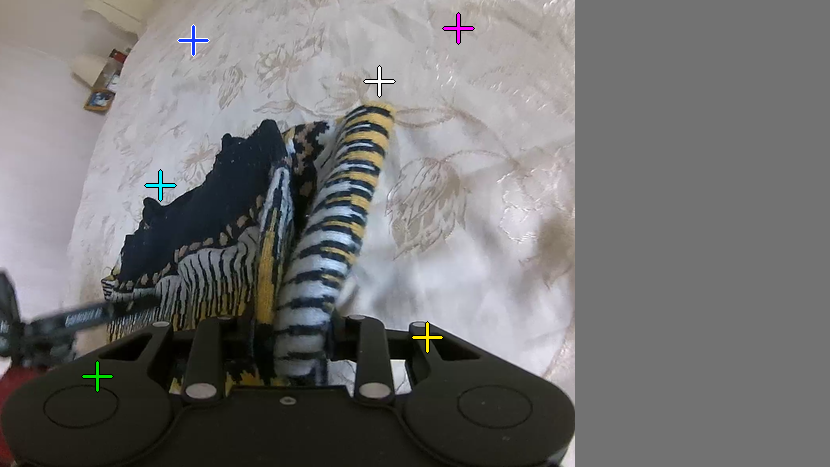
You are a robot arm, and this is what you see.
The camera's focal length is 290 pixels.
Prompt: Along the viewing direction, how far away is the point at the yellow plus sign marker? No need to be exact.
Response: about 0.08 m

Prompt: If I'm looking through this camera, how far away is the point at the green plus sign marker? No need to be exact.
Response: about 0.05 m

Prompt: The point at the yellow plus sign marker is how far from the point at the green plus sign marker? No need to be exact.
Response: about 0.09 m

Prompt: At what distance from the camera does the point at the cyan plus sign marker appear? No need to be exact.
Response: about 0.34 m

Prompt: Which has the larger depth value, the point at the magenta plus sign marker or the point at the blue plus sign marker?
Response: the point at the blue plus sign marker

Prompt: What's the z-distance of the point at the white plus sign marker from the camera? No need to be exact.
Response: about 0.19 m

